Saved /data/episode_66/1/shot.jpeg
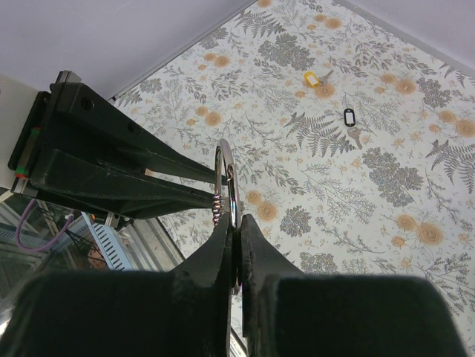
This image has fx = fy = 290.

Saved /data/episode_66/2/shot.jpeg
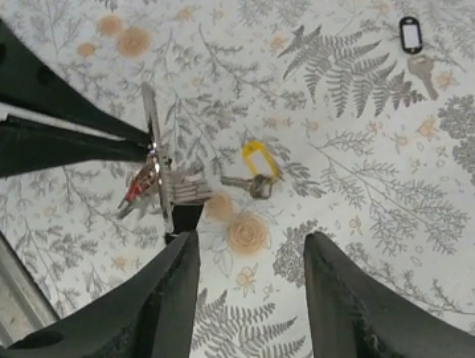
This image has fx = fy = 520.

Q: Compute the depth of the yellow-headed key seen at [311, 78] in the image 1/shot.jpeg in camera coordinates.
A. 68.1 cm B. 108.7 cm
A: A
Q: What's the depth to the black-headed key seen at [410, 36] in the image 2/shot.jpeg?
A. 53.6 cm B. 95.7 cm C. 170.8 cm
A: A
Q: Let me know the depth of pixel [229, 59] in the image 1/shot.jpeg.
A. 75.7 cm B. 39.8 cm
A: A
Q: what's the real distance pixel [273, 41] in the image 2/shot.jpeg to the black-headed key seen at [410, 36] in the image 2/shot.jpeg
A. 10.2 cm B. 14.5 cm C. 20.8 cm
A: B
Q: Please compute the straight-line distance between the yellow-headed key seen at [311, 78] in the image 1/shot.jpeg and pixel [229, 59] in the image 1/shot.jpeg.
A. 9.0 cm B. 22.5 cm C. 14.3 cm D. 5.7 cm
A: B
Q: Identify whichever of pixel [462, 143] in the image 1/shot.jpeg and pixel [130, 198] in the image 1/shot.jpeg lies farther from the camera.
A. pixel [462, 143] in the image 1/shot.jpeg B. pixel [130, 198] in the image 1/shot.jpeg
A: A
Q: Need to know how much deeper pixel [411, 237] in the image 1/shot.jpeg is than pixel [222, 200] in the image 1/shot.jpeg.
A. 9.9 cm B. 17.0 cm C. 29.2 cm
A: C
